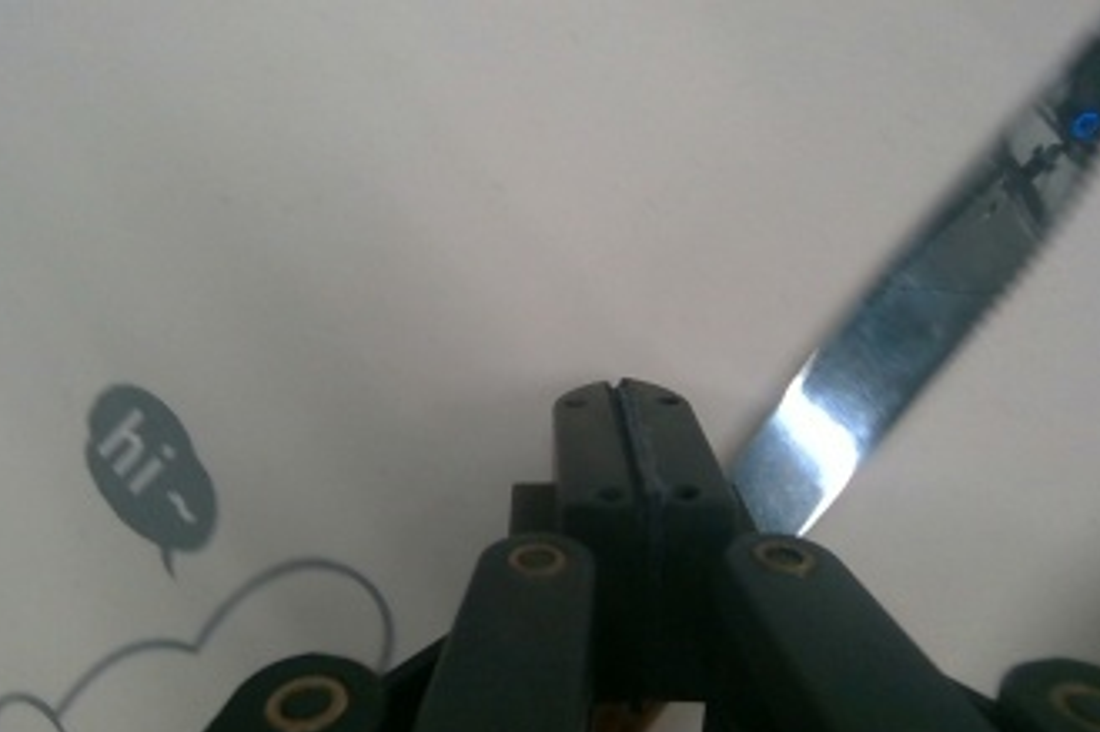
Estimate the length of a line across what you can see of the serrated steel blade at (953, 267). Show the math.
Real size ~ 1.6 cm
Endpoints: (915, 235), (997, 303)
Apparent size = sqrt((997 - 915)**2 + (303 - 235)**2) = 107 px
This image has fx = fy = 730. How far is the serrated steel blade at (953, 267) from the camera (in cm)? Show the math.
Distance from the camera = focal length * real size / apparent size = 730 * 1.6 / 107 = 10.9 cm
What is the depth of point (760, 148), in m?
0.113
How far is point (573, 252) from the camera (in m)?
0.116
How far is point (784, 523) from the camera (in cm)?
10.9
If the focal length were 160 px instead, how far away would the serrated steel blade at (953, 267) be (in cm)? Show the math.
Distance from the camera = focal length * real size / apparent size = 160 * 1.6 / 107 = 2.4 cm
